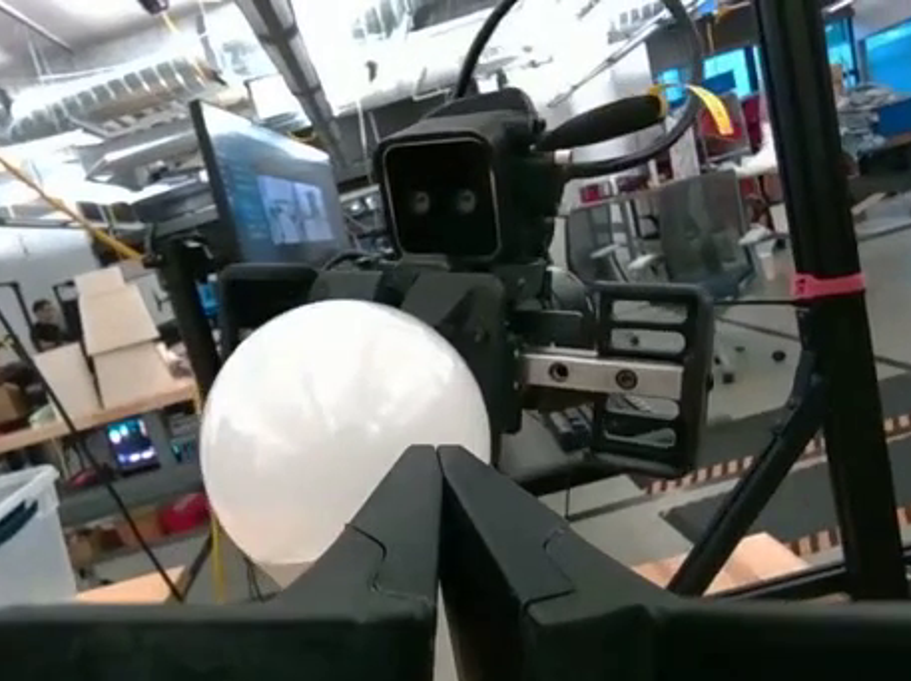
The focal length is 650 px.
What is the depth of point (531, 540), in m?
0.070
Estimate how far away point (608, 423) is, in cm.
23.2
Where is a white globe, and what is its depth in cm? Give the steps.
Position in the image: (345, 385)
Endpoints: (208, 493), (450, 348)
Span in the image = sqrt((450 - 208)**2 + (493 - 348)**2) = 282 px
Real span ~ 5.8 cm
Distance = focal length * real span / span in the image = 650 * 5.8 / 282 = 13.4 cm
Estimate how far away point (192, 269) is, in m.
0.954
